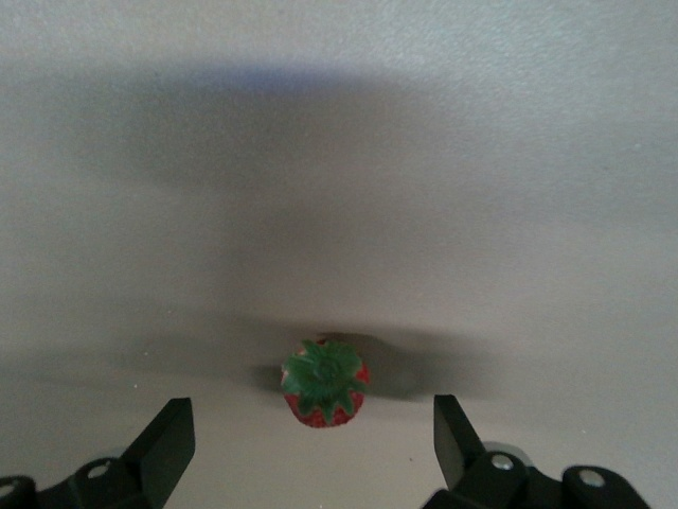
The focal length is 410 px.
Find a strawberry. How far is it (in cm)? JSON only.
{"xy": [325, 376], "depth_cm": 13.9}
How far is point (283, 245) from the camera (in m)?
0.138
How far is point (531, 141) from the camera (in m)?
0.122
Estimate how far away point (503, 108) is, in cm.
11.9
